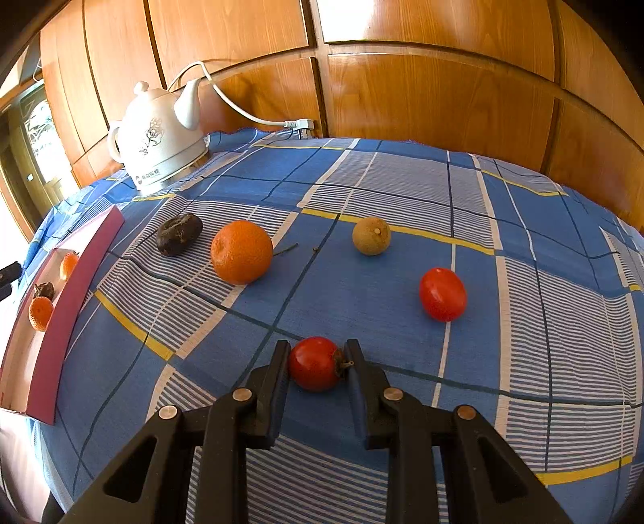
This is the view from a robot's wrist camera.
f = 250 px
**How wide is the orange at (241, 251) from the gripper's point of view? In mm, please. Number only.**
40

**distance from the blue checked cloth at (523, 322) to the kettle at (161, 141)? In mm, please. Number only.**
456

**Could you check which is nearer to the camera, the orange at (241, 251) or the dark fruit at (179, 239)?**
orange

**Say which is more distant from the camera: the blue checked cloth at (523, 322) or the kettle at (161, 141).**
kettle

